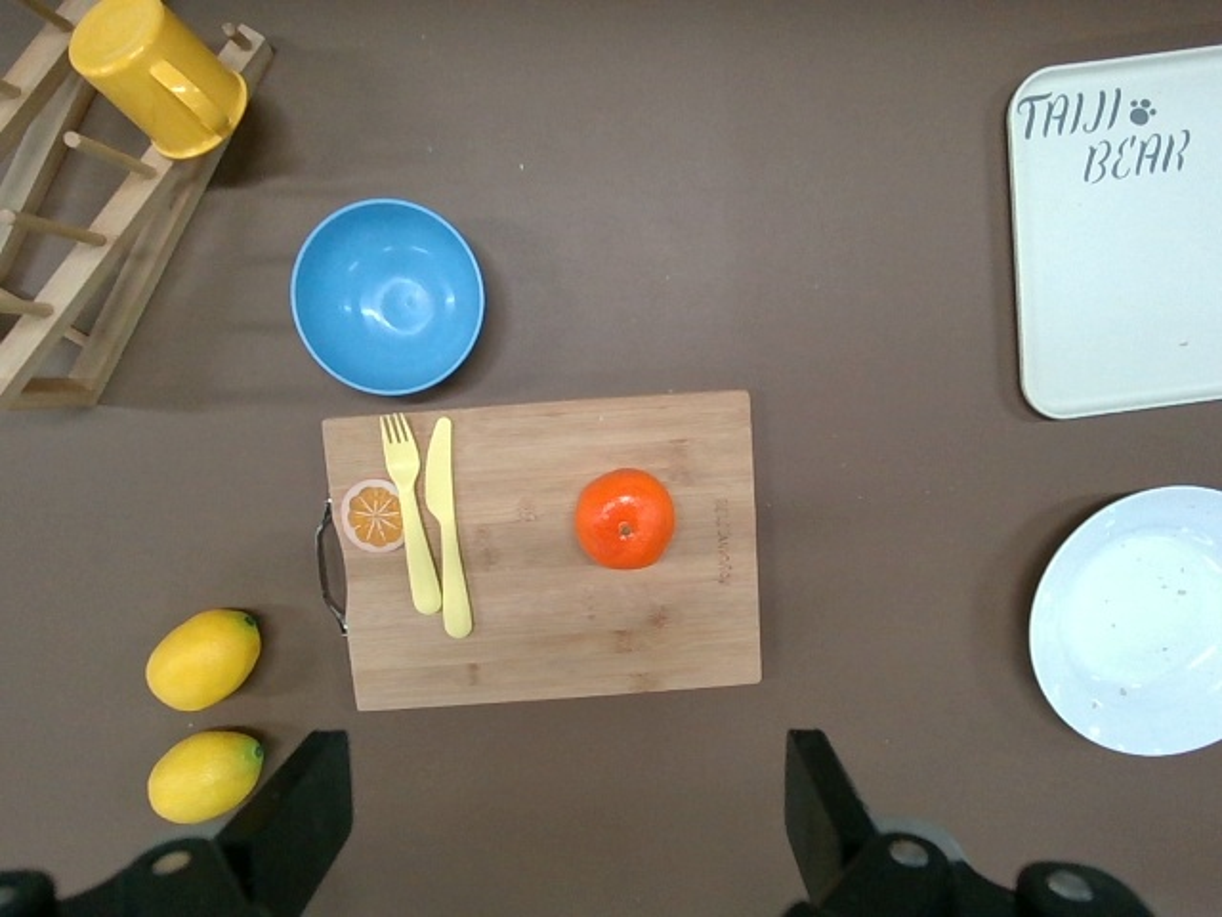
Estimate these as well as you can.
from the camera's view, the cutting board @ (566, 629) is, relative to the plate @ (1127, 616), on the left.
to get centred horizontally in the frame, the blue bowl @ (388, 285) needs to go right.
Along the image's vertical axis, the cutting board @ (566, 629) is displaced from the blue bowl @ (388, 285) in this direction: down.
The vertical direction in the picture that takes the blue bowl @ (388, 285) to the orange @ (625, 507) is down.
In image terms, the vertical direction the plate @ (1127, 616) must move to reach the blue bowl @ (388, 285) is up.
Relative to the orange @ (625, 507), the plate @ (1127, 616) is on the right in the image.
